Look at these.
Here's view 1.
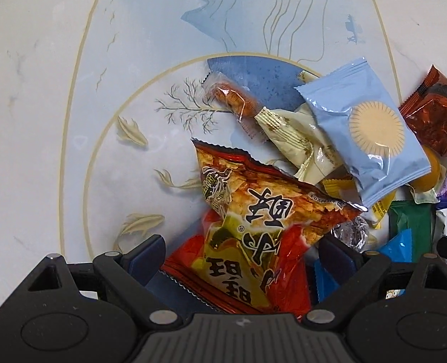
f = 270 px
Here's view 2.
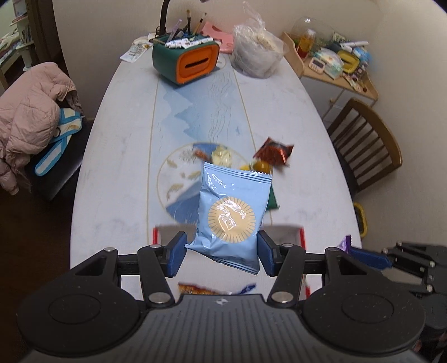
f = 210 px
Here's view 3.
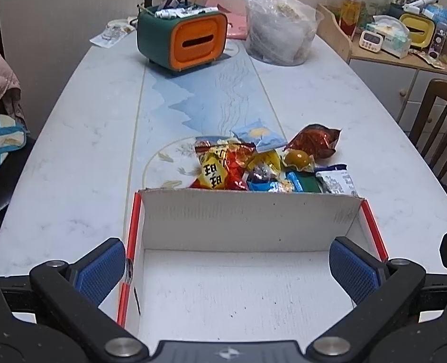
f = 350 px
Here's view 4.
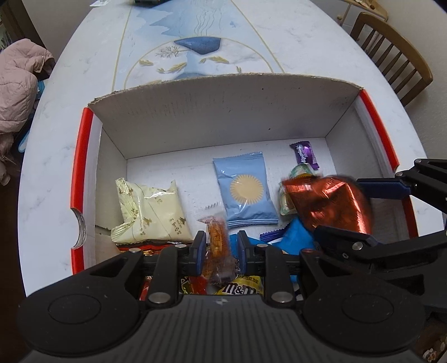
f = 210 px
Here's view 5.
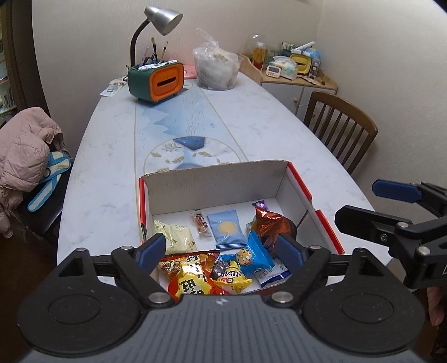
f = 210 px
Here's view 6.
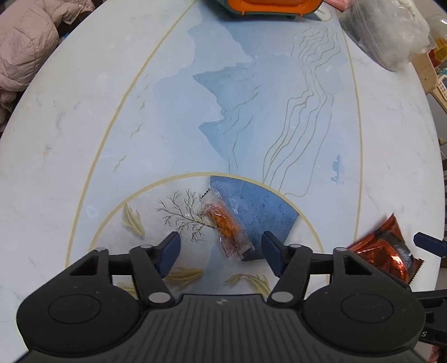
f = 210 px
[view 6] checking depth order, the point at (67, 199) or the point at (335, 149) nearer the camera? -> The point at (67, 199)
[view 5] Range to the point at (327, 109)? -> About 42.8 inches
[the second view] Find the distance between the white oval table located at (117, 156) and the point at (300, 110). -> About 25.4 inches
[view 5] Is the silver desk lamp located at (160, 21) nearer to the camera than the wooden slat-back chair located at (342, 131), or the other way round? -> The silver desk lamp
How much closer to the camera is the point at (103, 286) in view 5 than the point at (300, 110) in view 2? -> 25.9 inches
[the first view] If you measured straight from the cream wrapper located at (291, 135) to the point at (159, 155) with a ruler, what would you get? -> About 3.7 inches
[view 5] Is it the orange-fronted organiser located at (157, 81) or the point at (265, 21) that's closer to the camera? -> The orange-fronted organiser located at (157, 81)
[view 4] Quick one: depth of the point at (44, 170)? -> About 9.4 inches
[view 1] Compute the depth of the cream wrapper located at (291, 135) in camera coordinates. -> About 6.4 inches
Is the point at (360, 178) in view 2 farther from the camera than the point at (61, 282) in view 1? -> Yes
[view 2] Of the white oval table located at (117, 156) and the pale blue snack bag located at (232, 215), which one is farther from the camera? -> The white oval table
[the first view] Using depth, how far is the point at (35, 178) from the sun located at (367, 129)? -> About 9.6 inches
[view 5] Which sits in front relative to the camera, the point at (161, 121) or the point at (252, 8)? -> The point at (161, 121)
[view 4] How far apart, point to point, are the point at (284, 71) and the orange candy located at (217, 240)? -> About 12.2 inches
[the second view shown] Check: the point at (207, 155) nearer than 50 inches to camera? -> Yes
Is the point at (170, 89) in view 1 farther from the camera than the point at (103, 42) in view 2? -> No
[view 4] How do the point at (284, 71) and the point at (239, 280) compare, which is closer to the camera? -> The point at (239, 280)
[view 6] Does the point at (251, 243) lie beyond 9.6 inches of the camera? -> No
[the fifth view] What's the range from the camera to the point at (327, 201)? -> About 18.9 inches
